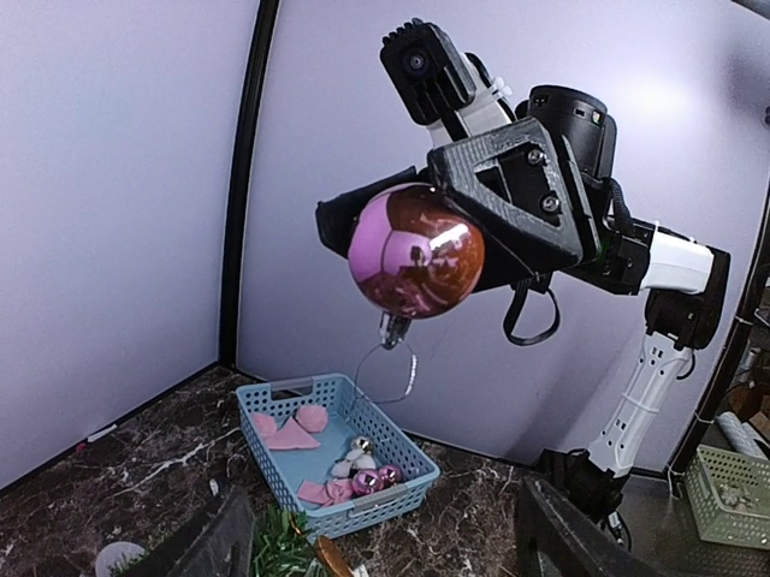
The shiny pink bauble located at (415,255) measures 1.8 inches across.
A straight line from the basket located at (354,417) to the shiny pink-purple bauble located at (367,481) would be 6.5 inches long.
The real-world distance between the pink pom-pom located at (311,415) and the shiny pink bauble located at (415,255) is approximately 24.2 inches.
